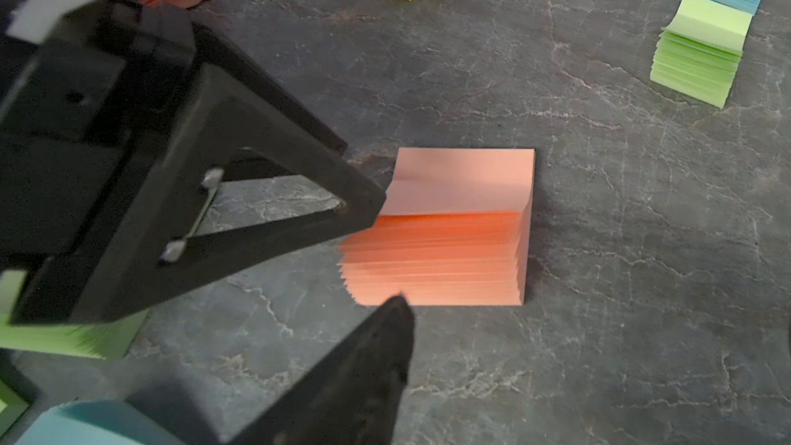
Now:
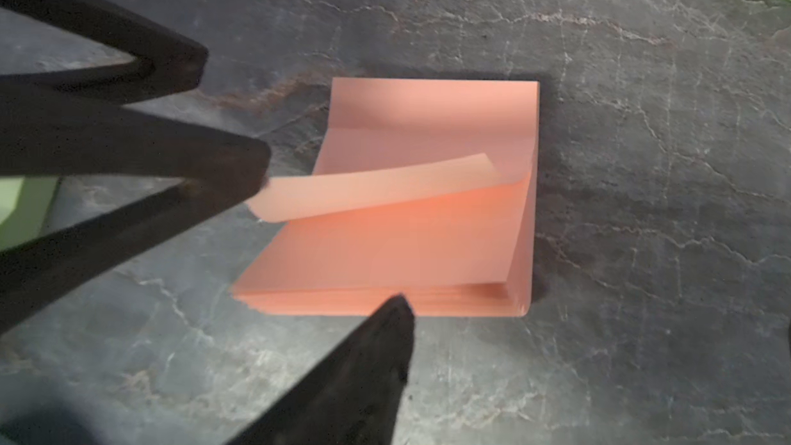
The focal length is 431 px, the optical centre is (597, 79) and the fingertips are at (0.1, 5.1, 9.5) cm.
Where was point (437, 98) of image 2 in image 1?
[466, 160]
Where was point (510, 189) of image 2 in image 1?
[513, 214]
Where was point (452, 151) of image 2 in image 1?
[474, 196]
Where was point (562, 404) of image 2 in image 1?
[543, 380]
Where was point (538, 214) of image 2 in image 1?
[532, 238]
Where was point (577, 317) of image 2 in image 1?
[556, 314]
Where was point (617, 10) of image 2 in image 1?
[588, 108]
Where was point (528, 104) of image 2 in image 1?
[527, 162]
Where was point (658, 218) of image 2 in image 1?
[615, 244]
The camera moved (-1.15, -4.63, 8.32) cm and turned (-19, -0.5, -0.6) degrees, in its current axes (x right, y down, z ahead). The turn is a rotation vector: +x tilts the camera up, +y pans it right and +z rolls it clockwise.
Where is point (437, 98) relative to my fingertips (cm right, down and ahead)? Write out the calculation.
In image 1: (466, 160)
Lens distortion: small, but non-square pixels can throw off triangulation
Estimated depth: about 16.6 cm
Right of the camera = (x - centre x) * depth / focal length = (437 - 597) * 16.6 / 431 = -6.2 cm
Down from the camera = (y - centre y) * depth / focal length = (98 - 79) * 16.6 / 431 = 0.7 cm
Offset = (right, down, depth) - fingertips = (-6.2, 0.7, 16.6) - (0.1, 5.1, 9.5) = (-6.3, -4.4, 7.1) cm
Between the fingers? no
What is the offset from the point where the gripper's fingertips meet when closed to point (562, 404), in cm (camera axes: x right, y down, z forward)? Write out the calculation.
In image 1: (543, 380)
Lens distortion: small
With the camera's turn undone = (543, 380) rotated by (19, 0.5, 0.6) degrees = (553, 201)
Shift in y = 201 - 404 = -203 px
Pixels from centre = 201 - 79 = 122 px
Depth = (focal length * move down - pixels from centre * move ahead) / shift = (431 * (-4.63) - 122 * 8.32) / (-203) = (-1995.53 - 1015.04) / (-203) = -3010.57 / (-203) = 14.8 cm
Right of the camera: about -1.2 cm
Down from the camera: about 10.4 cm
Offset = (right, down, depth) - fingertips = (-1.2, 10.4, 14.8) - (0.1, 5.1, 9.5) = (-1.3, 5.3, 5.3) cm
Between the fingers? no
